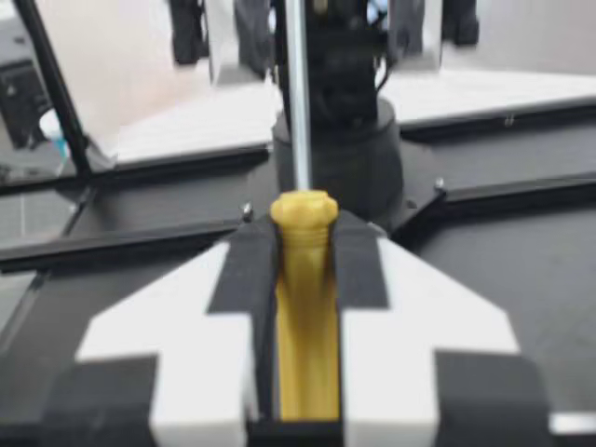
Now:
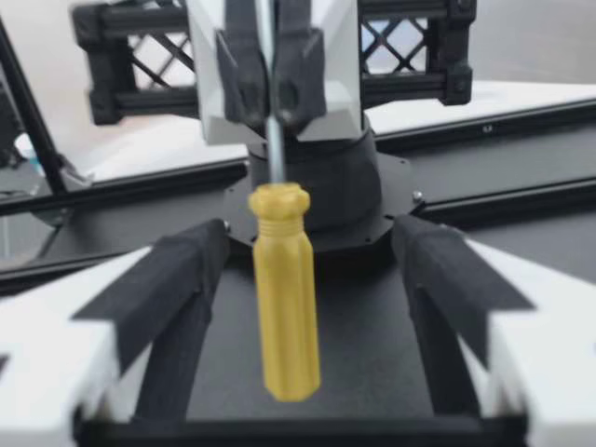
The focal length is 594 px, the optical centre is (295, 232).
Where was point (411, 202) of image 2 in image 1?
[432, 191]
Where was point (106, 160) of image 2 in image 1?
[130, 141]
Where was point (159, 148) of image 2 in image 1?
[182, 131]
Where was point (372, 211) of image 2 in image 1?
[393, 199]
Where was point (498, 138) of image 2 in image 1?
[517, 130]
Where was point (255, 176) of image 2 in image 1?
[279, 161]
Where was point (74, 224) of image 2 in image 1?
[97, 204]
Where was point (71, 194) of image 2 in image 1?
[95, 174]
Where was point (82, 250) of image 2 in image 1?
[105, 228]
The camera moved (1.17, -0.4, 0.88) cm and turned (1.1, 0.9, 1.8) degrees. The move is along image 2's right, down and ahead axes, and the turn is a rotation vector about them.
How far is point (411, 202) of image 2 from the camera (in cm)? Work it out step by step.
Match in image 1: (432, 191)
Lens distortion: small
Without the rotation = (432, 191) rotated by (-1.1, -0.9, -1.8) degrees = (421, 198)
Parallax in x = 421 − 411 = 10 px
Pixels from centre = 421 − 295 = 126 px
Depth = (focal length × move right − pixels from centre × move ahead) / parallax = (594 × 1.17 − 126 × 0.88) / 10 = (694.98 − 110.88) / 10 = 584.1 / 10 = 58.4 cm
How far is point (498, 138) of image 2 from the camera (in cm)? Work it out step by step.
Match in image 1: (517, 130)
Lens distortion: small
Without the rotation = (517, 130) rotated by (-1.1, -0.9, -1.8) degrees = (503, 136)
Parallax in x = 503 − 498 = 5 px, too small to triangulate
Depth by eye ≈ 72.4 cm
